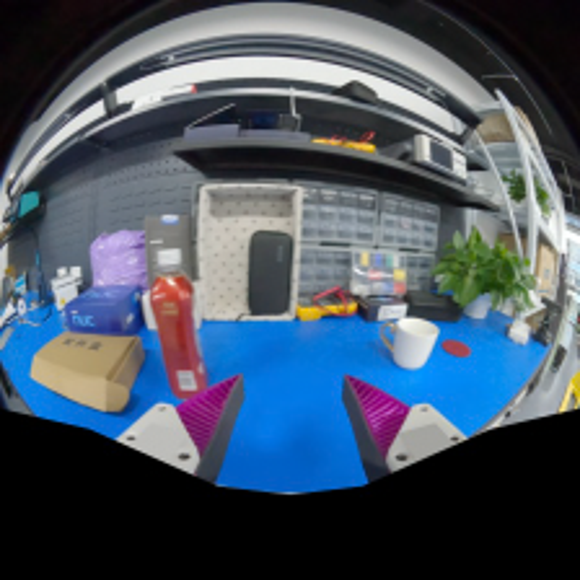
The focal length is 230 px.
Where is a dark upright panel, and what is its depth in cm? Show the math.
Position in the image: (270, 273)
Endpoints: (270, 231), (270, 314)
Span in pixels = 314 - 231 = 83 px
Real span ~ 21.9 cm
Depth = focal length * real span / span in pixels = 230 * 21.9 / 83 = 60.7 cm
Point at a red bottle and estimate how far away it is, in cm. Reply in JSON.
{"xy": [177, 332], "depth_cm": 25.8}
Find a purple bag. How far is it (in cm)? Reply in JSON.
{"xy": [120, 257], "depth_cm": 50.2}
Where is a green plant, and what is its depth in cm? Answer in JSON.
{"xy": [480, 270], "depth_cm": 48.0}
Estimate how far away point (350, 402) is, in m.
0.120
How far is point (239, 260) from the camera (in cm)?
61.6
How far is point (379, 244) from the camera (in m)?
0.685
